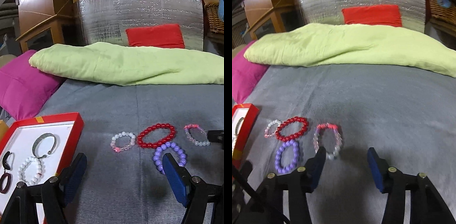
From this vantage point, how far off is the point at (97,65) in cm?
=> 37.8 cm.
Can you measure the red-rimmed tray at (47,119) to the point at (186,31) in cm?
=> 103.4 cm.
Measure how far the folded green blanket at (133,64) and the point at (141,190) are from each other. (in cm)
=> 36.0 cm.
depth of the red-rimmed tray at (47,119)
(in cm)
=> 26.8 cm.
